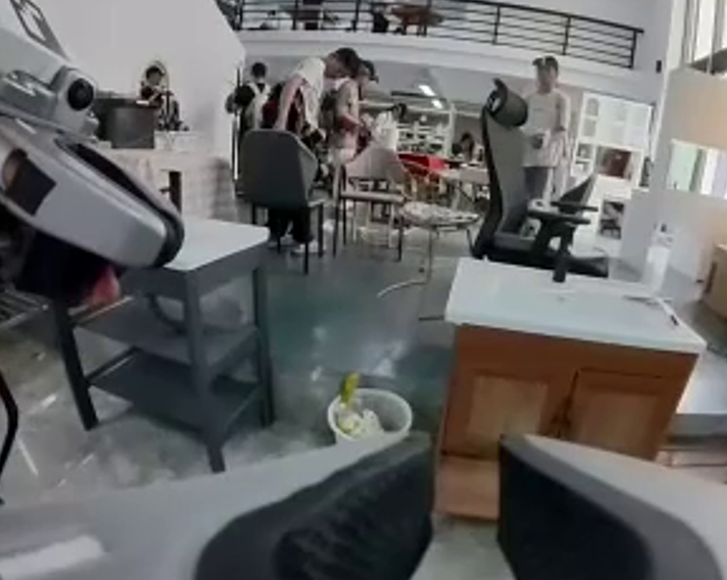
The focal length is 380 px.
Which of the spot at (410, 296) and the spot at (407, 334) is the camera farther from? the spot at (410, 296)
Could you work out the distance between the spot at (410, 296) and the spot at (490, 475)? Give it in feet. approx. 4.2 ft
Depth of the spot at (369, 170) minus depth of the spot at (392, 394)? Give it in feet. approx. 4.8 ft
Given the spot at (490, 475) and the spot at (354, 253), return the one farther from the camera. the spot at (354, 253)
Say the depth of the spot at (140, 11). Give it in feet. approx. 10.5 ft
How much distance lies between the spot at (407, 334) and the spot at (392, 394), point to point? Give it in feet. approx. 1.4 ft
